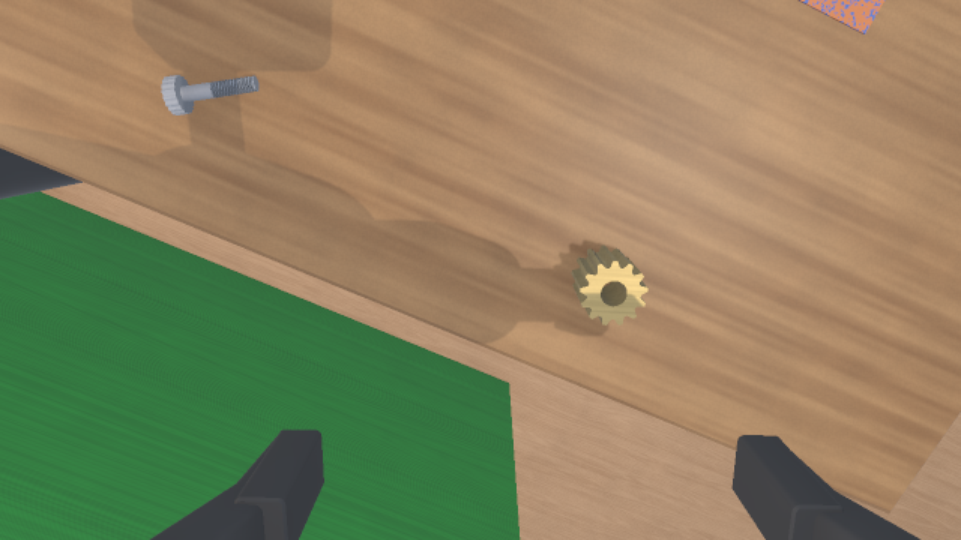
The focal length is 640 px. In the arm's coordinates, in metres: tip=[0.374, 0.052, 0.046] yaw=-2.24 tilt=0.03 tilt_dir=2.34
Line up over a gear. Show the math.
Gear: at (613, 293)
Spot straight below the gripper: (514, 329)
Offset right in the image ~ 0.033 m
Offset up in the image ~ 0.017 m
Image right, in the arm's axes = (cos(yaw), sin(yaw)) = (cos(-2.24), sin(-2.24)) = (-0.620, -0.784)
Image up, in the arm's axes = (-sin(yaw), cos(yaw)) = (0.784, -0.620)
Move = offset right * image right + offset up * image up = 0.033 * (-0.620, -0.784) + 0.017 * (0.784, -0.620) = (-0.007, -0.036) m
Goal = tip + move = (0.374, 0.052) + (-0.007, -0.036) = (0.367, 0.016) m
Length of the move = sqrt((-0.007)**2 + (-0.036)**2) = 0.037 m
Lined up already (within 0.02 m)? 0.037 >= 0.02, so no
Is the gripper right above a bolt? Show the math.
Bolt: at (188, 93)
Spot straight below the gripper: (514, 329)
Offset right in the image ~ -0.103 m
Offset up in the image ~ 0.080 m
Image right, in the arm's axes = (cos(yaw), sin(yaw)) = (cos(-2.24), sin(-2.24)) = (-0.620, -0.784)
Image up, in the arm's axes = (-sin(yaw), cos(yaw)) = (0.784, -0.620)
Move = offset right * image right + offset up * image up = -0.103 * (-0.620, -0.784) + 0.080 * (0.784, -0.620) = (0.127, 0.031) m
Goal = tip + move = (0.374, 0.052) + (0.127, 0.031) = (0.501, 0.083) m
Length of the move = sqrt(0.127**2 + 0.031**2) = 0.131 m
Lined up (within 0.02 m)? 0.131 >= 0.02, so no
